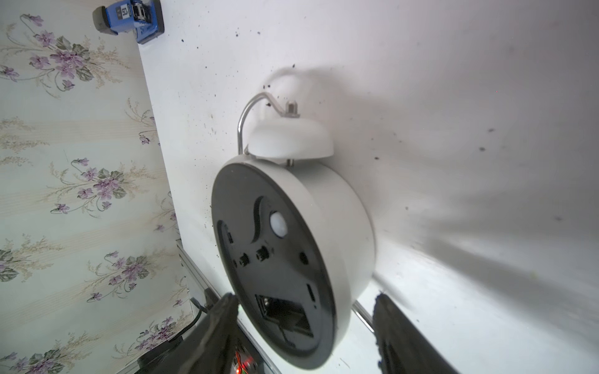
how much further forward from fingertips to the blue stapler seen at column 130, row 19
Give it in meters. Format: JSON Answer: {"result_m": 0.274}
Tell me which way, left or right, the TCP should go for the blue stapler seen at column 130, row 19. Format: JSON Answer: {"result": "left"}
